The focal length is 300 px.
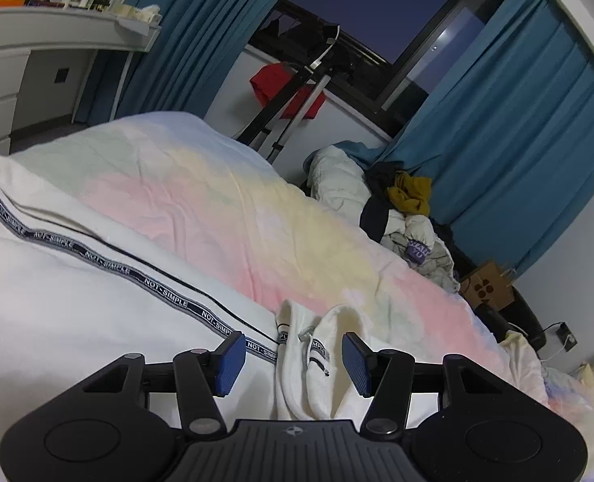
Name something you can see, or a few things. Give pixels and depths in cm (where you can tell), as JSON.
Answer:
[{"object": "bed", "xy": [251, 211], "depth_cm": 50.2}, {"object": "white trousers", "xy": [89, 292]}]

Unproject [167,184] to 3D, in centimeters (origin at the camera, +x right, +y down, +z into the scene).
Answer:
(-19.3, -8.7, 42.0)

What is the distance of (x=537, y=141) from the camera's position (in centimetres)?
137.4

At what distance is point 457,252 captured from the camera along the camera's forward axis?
5.578 feet

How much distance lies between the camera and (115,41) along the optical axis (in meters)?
1.016

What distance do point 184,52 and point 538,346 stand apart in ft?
8.827

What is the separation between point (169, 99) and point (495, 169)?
201.3 centimetres

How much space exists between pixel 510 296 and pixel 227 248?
5.783 feet

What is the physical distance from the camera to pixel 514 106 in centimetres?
134.6

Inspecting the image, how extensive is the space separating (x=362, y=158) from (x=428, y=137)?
420 millimetres

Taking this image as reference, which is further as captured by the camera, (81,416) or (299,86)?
(299,86)

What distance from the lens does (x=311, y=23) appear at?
1.518 metres

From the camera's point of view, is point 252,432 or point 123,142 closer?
point 252,432

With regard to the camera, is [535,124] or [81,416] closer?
[81,416]

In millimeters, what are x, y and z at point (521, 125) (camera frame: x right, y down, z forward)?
(1349, -743, 1367)

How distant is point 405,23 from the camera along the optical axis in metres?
1.432

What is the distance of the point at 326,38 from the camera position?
1.180m

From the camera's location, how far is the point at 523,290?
1.704 metres
